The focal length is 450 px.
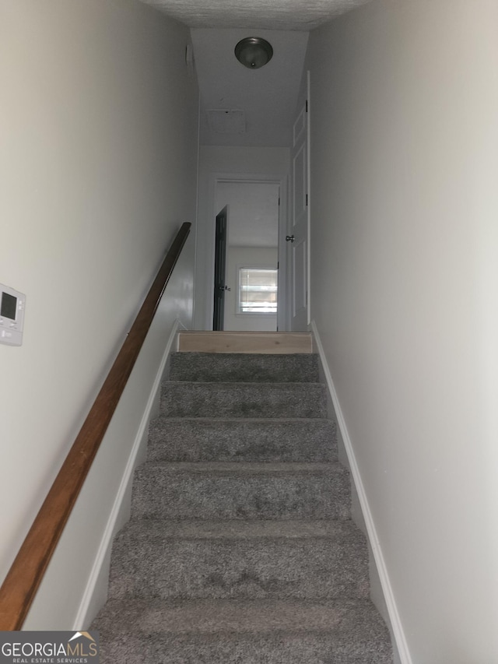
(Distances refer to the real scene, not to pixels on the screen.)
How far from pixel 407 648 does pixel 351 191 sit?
1803mm

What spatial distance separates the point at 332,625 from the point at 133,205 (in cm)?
176

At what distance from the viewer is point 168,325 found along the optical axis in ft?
9.25

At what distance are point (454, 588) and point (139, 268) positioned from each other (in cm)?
171

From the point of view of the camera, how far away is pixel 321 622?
1.43 meters

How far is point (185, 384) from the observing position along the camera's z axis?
249cm

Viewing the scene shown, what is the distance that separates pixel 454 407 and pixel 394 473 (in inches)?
18.7

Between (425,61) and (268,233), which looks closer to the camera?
(425,61)

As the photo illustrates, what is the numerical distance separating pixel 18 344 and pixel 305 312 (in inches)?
104

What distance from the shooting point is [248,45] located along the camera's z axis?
3.56 meters

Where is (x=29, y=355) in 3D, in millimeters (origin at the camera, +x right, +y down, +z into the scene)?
(-527, 56, 1083)

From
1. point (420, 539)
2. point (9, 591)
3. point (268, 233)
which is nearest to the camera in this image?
point (9, 591)

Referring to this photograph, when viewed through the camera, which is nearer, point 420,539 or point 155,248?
point 420,539

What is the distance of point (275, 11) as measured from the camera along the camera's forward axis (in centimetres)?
218

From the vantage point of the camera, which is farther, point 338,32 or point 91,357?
point 338,32

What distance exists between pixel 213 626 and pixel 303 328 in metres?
2.37

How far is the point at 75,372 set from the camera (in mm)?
1360

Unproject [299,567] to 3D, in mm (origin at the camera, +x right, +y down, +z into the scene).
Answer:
(184, 849, 1622)

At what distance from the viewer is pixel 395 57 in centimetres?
157

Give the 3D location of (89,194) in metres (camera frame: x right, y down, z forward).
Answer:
(-0.51, -0.44, 1.44)

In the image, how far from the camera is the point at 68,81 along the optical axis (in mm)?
1271

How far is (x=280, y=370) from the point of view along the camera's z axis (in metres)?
2.78

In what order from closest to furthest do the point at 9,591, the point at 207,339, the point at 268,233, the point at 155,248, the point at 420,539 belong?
the point at 9,591 → the point at 420,539 → the point at 155,248 → the point at 207,339 → the point at 268,233
